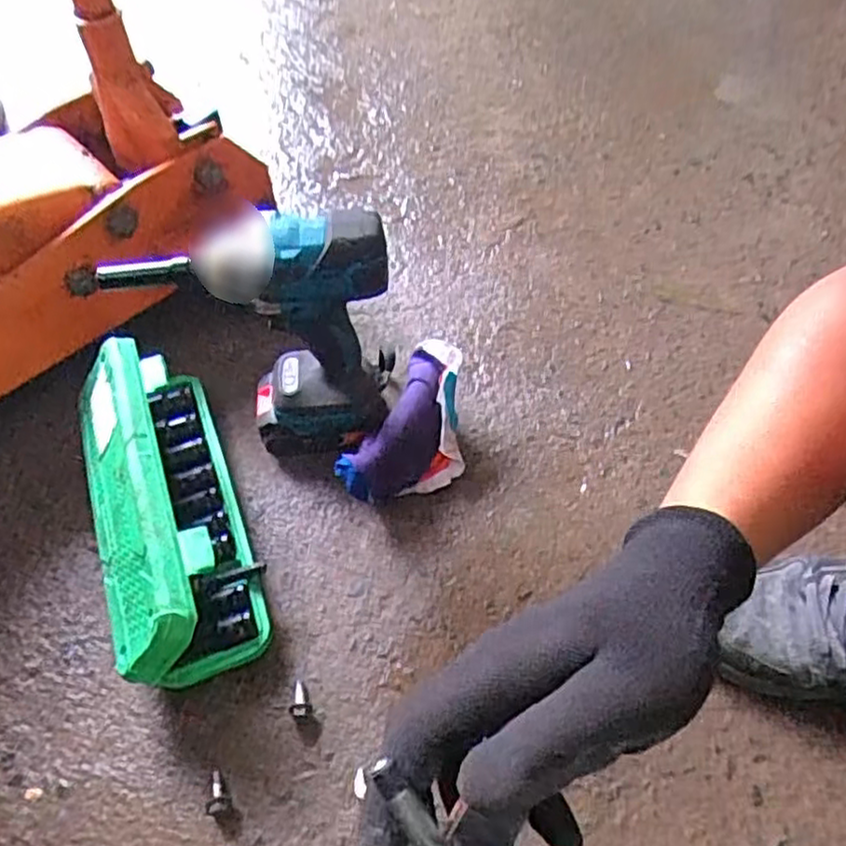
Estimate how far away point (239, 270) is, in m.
0.551
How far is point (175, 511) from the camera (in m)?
0.535
